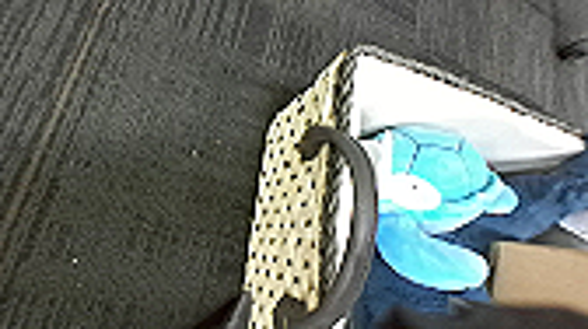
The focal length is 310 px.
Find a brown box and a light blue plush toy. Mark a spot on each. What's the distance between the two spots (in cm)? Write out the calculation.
Brown box: pixel (540, 274), depth ≈ 26.2 cm
Light blue plush toy: pixel (439, 187), depth ≈ 28.5 cm
Difference across the image ≈ 10.4 cm
Depth difference = 28.5 − 26.2 = 2.3 cm
Total distance = √(difference across the image² + depth difference²) = √(10.4² + 2.3²) = 10.7 cm
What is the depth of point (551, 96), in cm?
66.3
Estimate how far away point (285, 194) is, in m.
0.288
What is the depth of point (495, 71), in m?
0.600
